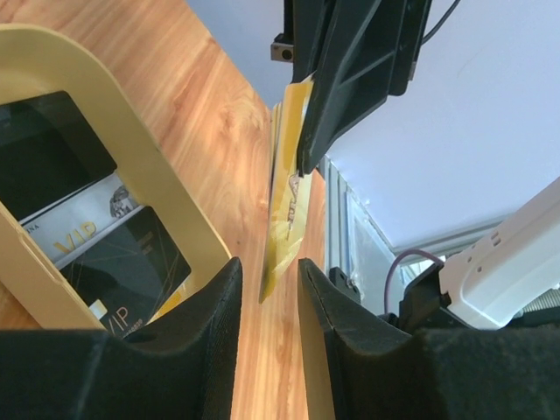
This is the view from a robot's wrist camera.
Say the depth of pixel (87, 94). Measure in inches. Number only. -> 8.6
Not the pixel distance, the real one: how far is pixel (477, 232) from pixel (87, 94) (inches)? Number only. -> 27.3
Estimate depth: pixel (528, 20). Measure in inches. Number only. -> 17.8
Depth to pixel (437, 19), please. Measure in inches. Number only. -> 18.1
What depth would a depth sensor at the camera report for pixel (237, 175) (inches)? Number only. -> 14.6
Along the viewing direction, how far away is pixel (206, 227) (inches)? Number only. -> 9.5
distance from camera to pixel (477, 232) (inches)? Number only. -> 27.8
